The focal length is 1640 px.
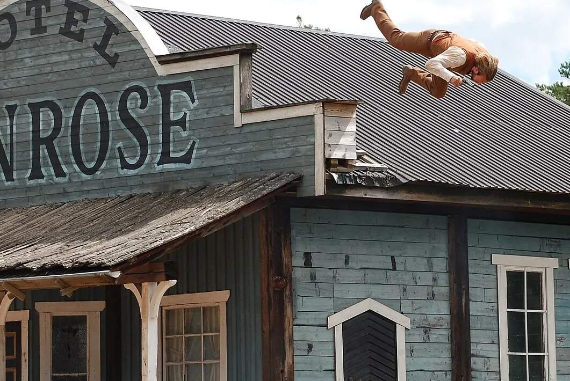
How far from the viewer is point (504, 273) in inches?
758

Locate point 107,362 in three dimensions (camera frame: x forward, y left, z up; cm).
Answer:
(1883, 203, -197)

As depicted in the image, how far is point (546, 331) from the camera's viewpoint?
19542 mm

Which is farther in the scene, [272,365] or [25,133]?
[25,133]

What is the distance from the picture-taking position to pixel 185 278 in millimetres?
18222

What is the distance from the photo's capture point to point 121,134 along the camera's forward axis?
62.9ft

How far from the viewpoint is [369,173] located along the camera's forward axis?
17190 millimetres

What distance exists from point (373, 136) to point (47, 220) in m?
3.87

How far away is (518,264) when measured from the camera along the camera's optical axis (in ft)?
63.5

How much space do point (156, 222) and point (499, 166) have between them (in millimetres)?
4700

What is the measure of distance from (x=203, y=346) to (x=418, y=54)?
14.7 ft

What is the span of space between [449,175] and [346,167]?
158 cm

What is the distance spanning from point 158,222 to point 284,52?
5090mm

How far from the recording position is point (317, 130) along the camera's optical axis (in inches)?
673

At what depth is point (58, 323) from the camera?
19.5 meters

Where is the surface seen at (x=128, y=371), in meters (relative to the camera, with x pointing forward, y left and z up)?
(18.77, 1.79, -2.07)

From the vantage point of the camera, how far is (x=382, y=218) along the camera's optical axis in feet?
59.8

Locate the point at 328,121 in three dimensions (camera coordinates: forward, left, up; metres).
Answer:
(17.17, -0.46, 0.72)

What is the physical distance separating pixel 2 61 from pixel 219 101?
3542 millimetres
